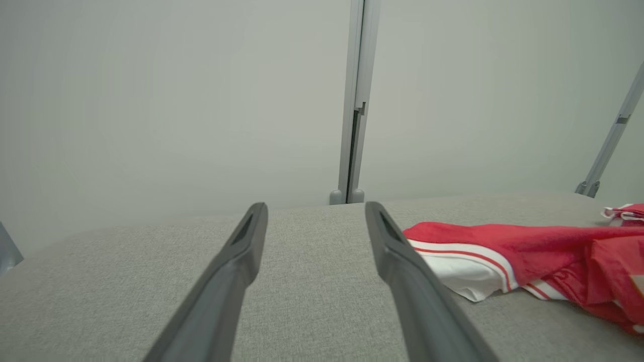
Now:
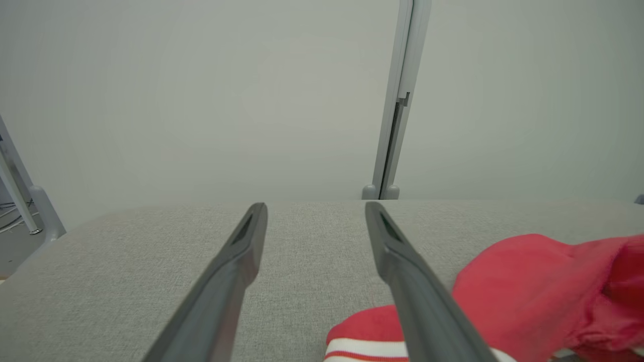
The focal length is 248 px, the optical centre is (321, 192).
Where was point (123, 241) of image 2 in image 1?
[84, 262]
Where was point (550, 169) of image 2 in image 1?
[499, 165]
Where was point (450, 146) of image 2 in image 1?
[407, 150]
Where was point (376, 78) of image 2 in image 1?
[333, 90]
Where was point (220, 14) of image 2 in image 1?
[176, 33]
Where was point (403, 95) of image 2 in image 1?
[360, 105]
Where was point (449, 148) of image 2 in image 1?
[406, 151]
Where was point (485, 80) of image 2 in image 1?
[433, 88]
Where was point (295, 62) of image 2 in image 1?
[254, 76]
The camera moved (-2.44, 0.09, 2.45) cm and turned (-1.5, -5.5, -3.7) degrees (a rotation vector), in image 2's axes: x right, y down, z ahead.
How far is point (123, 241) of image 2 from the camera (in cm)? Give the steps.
In image 1: (84, 262)
Lens distortion: too large to triangulate
Depth by eye ≈ 30.1 cm
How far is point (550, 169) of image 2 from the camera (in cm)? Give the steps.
In image 1: (499, 165)
Lens distortion: too large to triangulate
Depth by eye ≈ 76.6 cm
